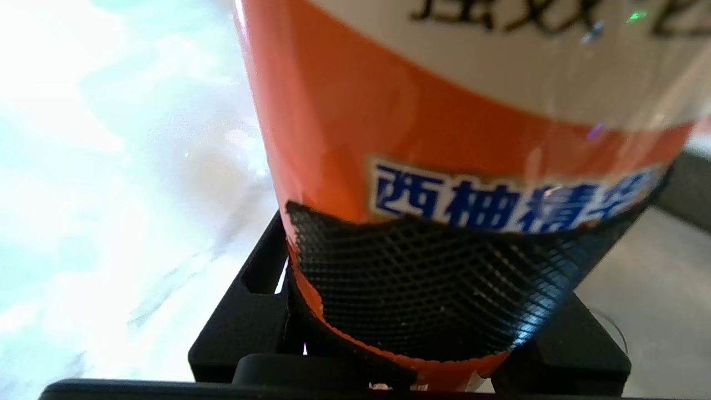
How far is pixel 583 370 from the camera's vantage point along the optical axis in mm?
72

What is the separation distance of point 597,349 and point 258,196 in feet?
1.265

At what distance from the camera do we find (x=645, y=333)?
1.668 ft

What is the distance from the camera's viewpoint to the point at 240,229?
1.395 feet

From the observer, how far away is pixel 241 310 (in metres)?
0.082

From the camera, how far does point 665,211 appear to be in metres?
0.516

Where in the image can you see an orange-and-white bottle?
(445, 110)

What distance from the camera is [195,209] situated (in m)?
0.409

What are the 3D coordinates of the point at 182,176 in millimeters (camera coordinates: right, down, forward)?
(-202, -31, 414)

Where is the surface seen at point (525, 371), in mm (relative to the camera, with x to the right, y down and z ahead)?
(36, 36, 77)

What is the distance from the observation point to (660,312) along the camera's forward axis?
19.99 inches

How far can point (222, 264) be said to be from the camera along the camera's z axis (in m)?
0.425

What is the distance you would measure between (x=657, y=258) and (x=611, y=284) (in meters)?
0.072

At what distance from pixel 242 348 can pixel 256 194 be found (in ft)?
1.188
